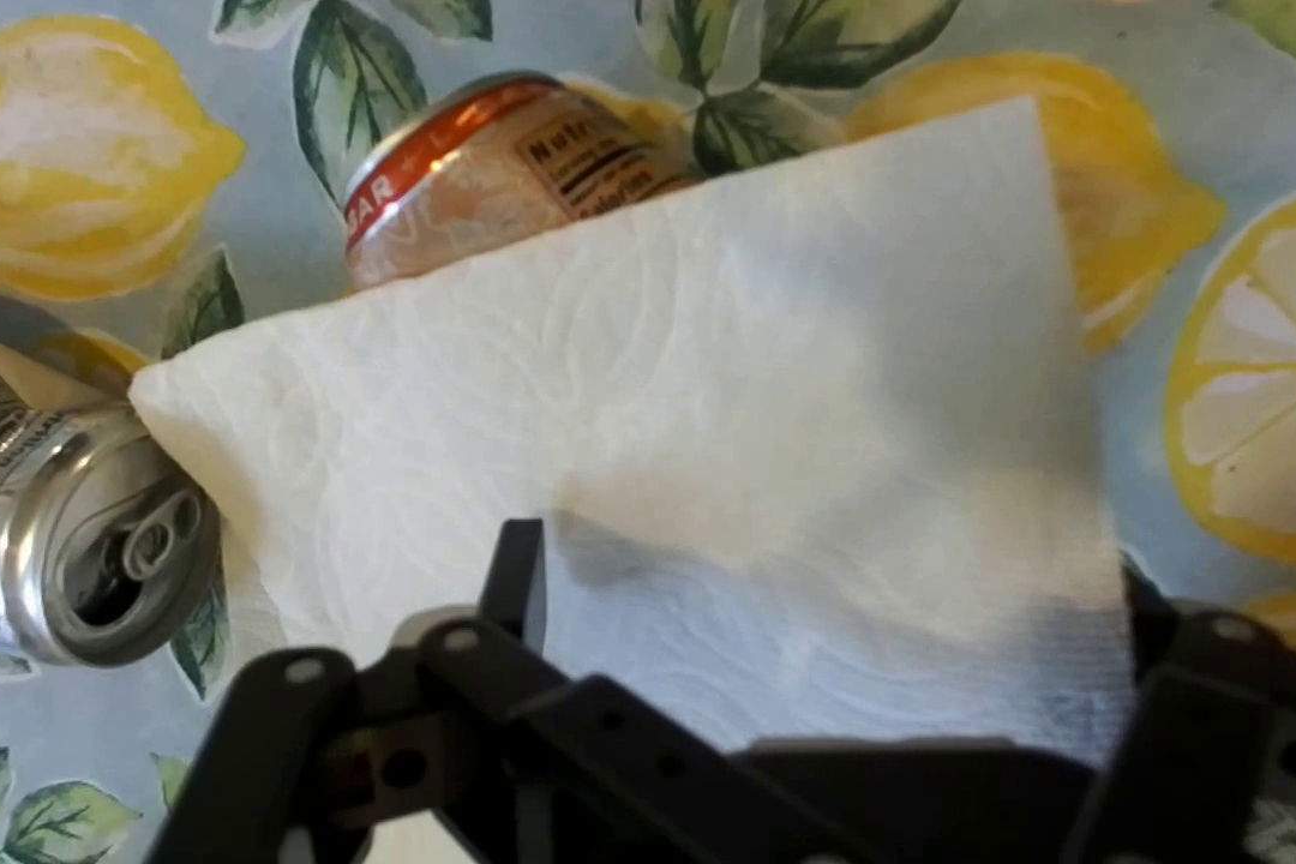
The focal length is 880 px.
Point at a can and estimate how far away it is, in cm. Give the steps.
Location: (516, 160)
Endpoints: (344, 211), (620, 120)
Span in pixels = sqrt((620 - 344)**2 + (211 - 120)**2) = 291 px
Actual span ~ 5.3 cm
Depth = focal length * actual span / span in pixels = 880 * 5.3 / 291 = 16.0 cm
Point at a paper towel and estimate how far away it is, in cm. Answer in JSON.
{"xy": [751, 376], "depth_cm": 13.8}
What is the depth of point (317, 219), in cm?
21.0
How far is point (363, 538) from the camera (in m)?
0.185
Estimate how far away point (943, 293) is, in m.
0.123
